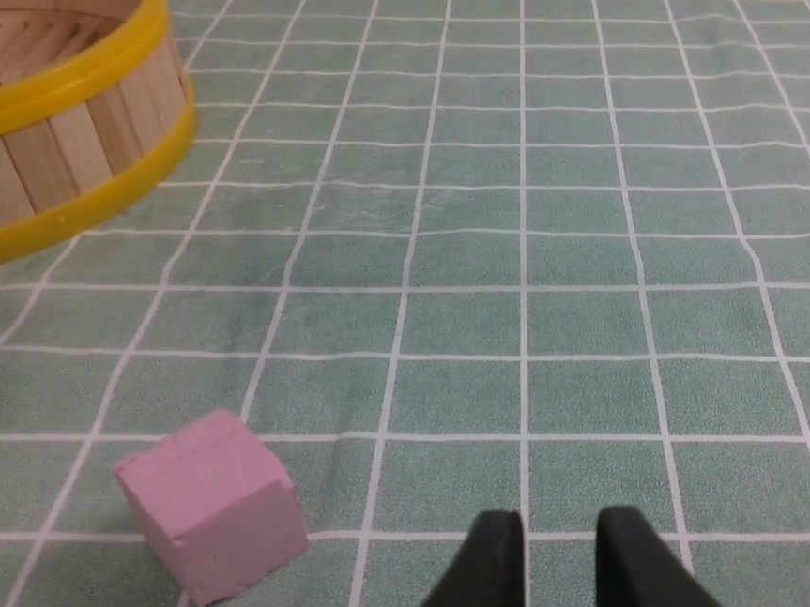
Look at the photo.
Checking: how far is the pink cube from my camera right now (cm)? Answer in a sentence.
That's 19.7 centimeters.

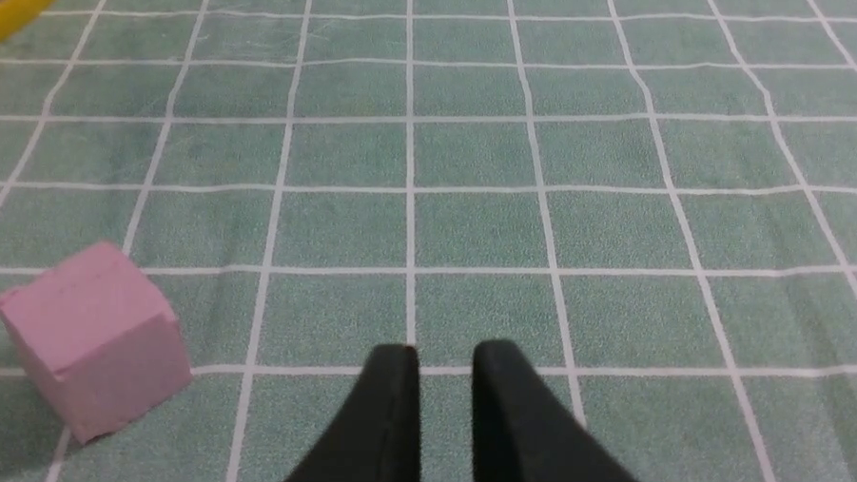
Checking: how far is the pink cube from my camera right now (cm)? Answer in a sentence.
That's 19.6 centimeters.

